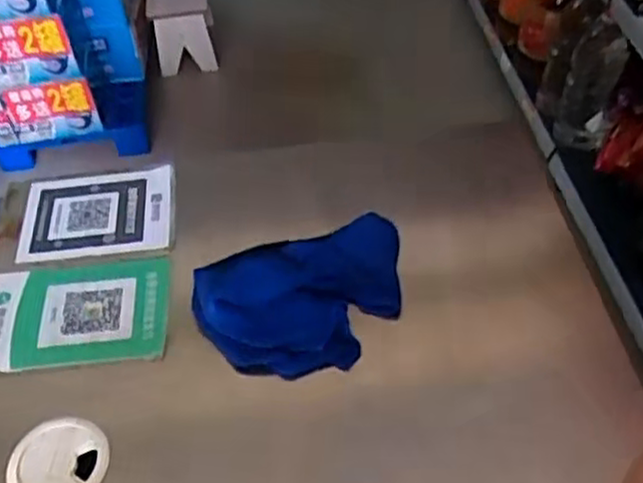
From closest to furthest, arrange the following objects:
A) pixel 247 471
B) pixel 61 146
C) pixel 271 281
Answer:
pixel 247 471
pixel 271 281
pixel 61 146

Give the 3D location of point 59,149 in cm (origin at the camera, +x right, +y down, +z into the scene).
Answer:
(-73.2, -25.7, 205.3)

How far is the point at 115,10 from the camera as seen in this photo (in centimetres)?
225.7

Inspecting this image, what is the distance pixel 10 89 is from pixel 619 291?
5.527 feet

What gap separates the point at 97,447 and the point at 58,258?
0.191m

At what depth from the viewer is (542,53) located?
198.8 centimetres

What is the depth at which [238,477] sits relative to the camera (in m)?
0.514

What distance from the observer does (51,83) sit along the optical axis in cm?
195.3

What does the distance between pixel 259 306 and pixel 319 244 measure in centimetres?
8.1

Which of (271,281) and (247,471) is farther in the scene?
(271,281)

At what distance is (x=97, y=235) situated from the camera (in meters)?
0.658

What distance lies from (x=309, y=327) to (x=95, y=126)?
5.401ft

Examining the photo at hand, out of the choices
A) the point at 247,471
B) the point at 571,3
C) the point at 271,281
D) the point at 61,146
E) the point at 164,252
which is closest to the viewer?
the point at 247,471

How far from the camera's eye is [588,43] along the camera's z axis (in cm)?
167.5

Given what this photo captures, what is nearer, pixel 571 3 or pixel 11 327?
pixel 11 327

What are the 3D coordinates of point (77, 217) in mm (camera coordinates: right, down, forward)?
(-223, -22, 672)

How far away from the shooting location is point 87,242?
653 mm

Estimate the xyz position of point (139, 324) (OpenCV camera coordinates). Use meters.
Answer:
(-0.147, 0.067, 0.590)

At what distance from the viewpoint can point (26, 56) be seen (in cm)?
188.0

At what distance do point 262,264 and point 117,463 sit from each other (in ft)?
0.596

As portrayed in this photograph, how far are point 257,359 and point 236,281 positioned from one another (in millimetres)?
63

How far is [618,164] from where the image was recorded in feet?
5.176

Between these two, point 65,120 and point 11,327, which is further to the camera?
point 65,120
